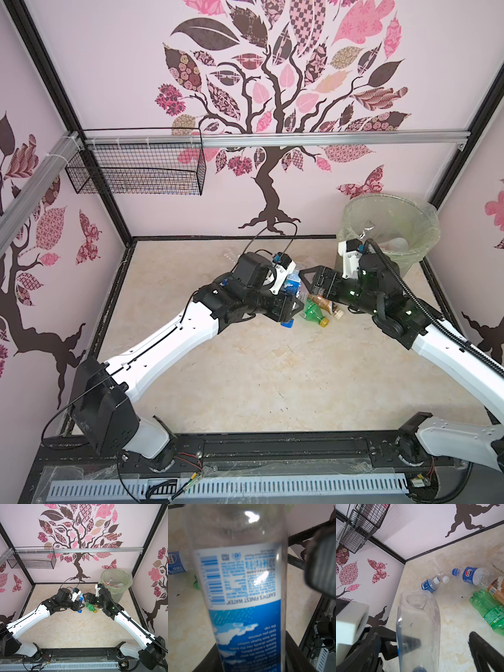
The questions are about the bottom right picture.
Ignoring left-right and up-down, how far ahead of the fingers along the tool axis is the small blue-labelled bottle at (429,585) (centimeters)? Approximately 33.7 cm.
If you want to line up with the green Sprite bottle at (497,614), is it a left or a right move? Right.
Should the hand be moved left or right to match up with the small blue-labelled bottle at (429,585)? Right.
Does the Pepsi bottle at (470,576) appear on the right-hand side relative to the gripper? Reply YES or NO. YES.
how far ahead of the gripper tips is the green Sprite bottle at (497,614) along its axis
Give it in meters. Approximately 0.117 m.
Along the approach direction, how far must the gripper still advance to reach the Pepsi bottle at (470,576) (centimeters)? Approximately 24.2 cm.
